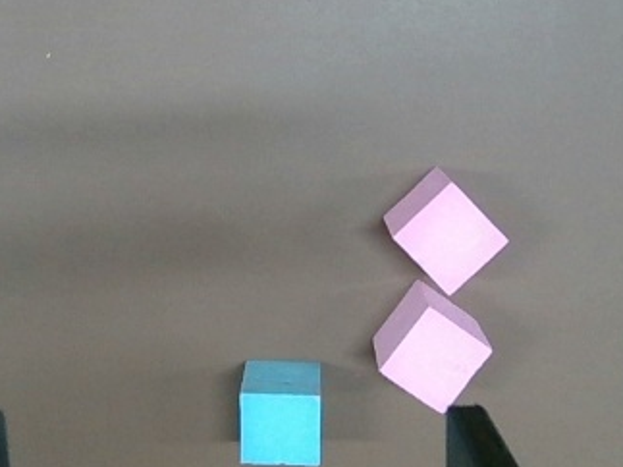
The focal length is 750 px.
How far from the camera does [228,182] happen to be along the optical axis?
1.933 feet

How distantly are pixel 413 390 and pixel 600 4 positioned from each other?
0.32 m

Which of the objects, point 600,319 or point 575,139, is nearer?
point 575,139

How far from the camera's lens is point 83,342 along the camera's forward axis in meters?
0.62

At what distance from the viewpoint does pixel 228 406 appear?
0.64 m

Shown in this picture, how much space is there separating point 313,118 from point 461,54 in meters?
0.12

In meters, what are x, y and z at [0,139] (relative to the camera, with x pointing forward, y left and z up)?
(0.578, 0.247, 0.074)

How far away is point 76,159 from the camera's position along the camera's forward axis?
583 millimetres

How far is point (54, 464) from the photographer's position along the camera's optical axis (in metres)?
0.65

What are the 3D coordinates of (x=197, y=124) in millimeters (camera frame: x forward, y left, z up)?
(577, 89, 86)

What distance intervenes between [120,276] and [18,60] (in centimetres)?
19.0

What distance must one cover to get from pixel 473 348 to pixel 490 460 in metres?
0.45

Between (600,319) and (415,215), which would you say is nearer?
(415,215)

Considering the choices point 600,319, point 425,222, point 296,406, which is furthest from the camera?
point 600,319

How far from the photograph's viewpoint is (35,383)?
63.3cm

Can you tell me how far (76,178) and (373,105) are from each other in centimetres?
24.2

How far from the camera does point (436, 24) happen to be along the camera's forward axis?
0.56 meters

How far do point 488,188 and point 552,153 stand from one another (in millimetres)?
56

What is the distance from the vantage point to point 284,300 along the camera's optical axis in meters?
0.61

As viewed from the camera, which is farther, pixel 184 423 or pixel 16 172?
pixel 184 423

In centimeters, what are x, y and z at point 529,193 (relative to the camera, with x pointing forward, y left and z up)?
(59.4, -17.1, 3.2)

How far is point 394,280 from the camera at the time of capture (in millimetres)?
612

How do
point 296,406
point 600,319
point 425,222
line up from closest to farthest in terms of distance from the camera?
point 425,222, point 296,406, point 600,319
